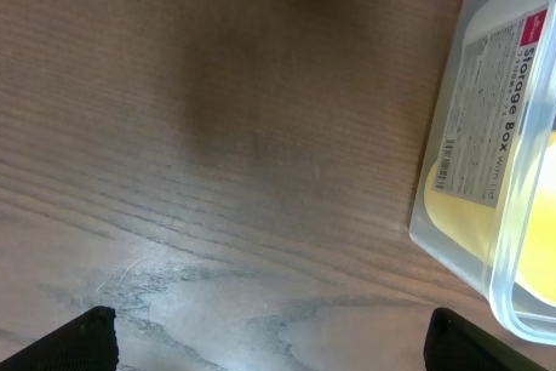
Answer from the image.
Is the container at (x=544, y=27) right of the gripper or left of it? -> Right
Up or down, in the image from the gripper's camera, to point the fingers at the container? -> Up
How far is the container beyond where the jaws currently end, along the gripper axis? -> Approx. 86 millimeters
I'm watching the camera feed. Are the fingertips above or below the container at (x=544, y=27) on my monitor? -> Below
